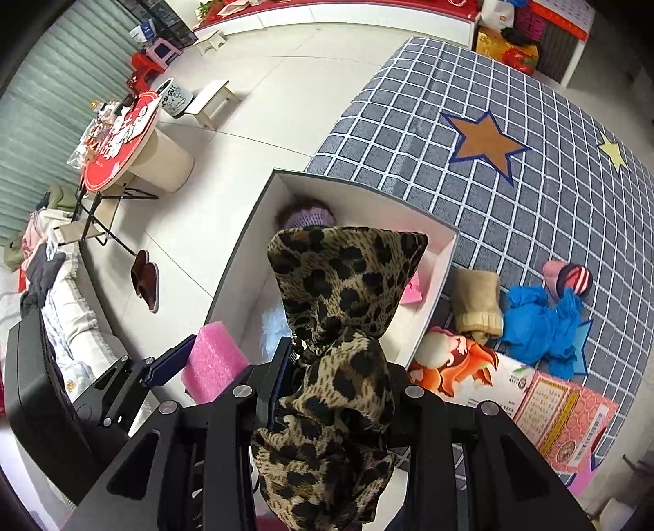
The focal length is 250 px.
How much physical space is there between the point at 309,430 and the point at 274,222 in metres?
0.266

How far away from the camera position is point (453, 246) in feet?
0.690

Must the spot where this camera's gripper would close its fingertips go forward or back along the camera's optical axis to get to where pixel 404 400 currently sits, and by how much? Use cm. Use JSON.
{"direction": "back", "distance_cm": 5.2}

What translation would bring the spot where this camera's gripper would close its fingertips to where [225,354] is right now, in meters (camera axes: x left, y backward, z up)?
(0.069, -0.021, -0.013)

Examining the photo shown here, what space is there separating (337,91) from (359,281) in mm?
1351

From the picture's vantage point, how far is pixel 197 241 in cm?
107.9

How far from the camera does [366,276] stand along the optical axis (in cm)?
8.1

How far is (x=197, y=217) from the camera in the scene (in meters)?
1.102

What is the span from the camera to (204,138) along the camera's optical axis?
1.205 meters

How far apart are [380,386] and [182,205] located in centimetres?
141.4

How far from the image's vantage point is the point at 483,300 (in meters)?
0.238

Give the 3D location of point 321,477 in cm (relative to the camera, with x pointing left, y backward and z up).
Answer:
(0.2, -5.8, -5.9)

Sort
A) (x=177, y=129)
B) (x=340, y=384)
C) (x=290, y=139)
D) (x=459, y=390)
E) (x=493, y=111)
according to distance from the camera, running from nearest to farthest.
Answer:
(x=340, y=384)
(x=459, y=390)
(x=493, y=111)
(x=290, y=139)
(x=177, y=129)

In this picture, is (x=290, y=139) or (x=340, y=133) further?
(x=290, y=139)

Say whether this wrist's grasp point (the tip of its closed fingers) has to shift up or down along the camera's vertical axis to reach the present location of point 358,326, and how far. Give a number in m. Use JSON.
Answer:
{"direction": "up", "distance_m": 0.020}

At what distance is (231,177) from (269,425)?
1243 mm

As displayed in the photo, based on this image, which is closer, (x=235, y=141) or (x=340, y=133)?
(x=340, y=133)

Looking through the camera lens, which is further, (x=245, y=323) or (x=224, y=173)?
(x=224, y=173)

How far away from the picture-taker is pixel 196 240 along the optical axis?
1.083 m

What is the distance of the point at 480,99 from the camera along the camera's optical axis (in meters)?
0.305

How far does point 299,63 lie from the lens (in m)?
1.137

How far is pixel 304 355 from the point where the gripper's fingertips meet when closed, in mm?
35

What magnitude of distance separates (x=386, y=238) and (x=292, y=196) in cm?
24.7

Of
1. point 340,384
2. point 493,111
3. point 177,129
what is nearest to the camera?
point 340,384

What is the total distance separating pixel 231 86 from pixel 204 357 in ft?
6.095

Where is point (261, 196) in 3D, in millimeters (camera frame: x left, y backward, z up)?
(72, -251, 88)

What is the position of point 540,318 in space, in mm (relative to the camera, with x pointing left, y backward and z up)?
(-238, -209, -45)
